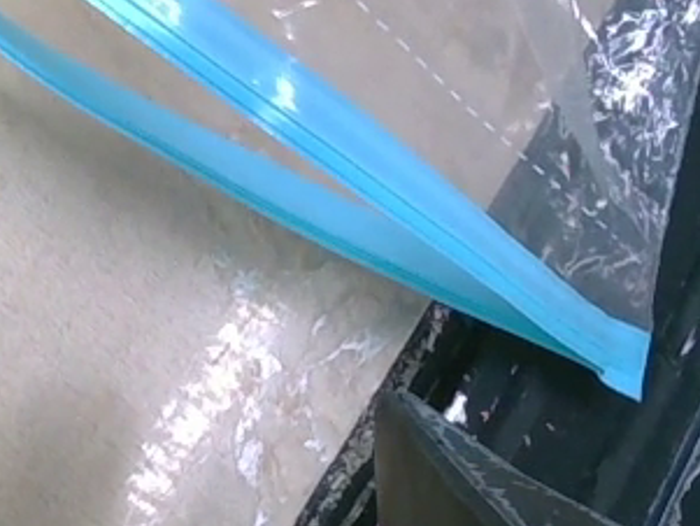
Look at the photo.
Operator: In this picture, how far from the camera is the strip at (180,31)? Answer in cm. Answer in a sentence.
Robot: It's 15.1 centimetres away.
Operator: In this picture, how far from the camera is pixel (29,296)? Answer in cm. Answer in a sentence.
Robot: It's 19.5 centimetres away.
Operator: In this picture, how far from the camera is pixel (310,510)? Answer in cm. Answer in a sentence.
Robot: It's 21.7 centimetres away.
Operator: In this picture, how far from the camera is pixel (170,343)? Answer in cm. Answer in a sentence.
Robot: It's 20.8 centimetres away.
